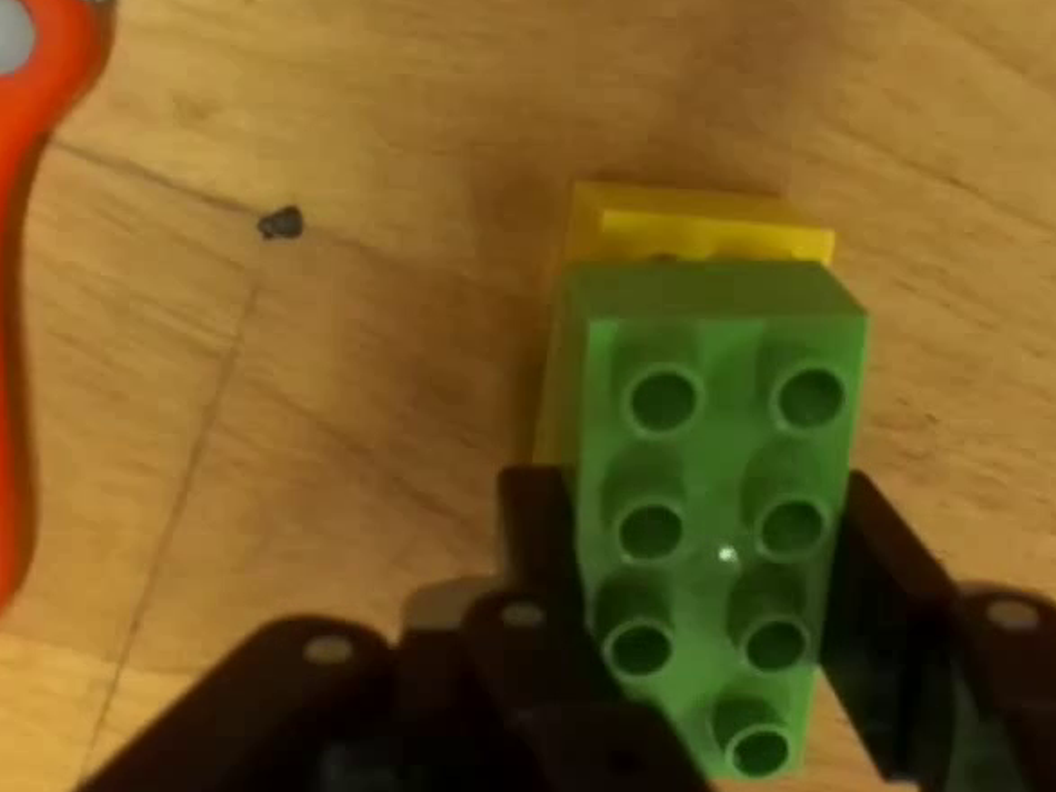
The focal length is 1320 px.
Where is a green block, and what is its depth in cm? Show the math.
Position in the image: (706, 351)
Endpoints: (573, 491), (835, 529)
Span in the image = √((835 − 573)² + (529 − 491)²) = 265 px
Physical span ≈ 3.1 cm
Distance = focal length × physical span / span in the image = 1320 × 3.1 / 265 = 15.4 cm
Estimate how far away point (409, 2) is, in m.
0.176
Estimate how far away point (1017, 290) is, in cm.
20.2
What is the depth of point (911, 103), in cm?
18.9
